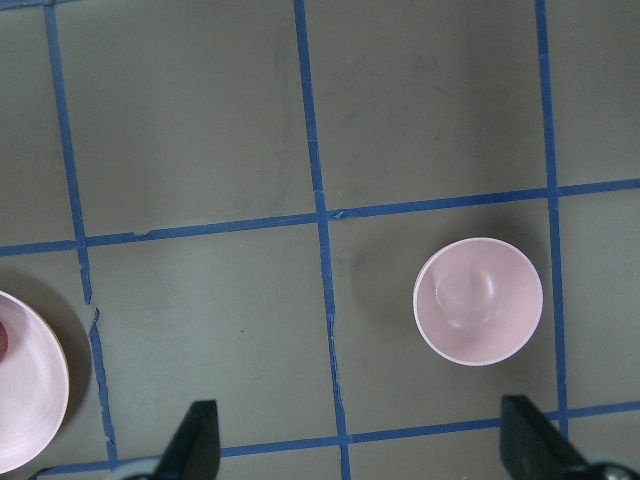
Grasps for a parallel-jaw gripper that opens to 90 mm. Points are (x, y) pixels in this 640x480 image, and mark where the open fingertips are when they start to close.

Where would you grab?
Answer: [[426, 353], [456, 311]]

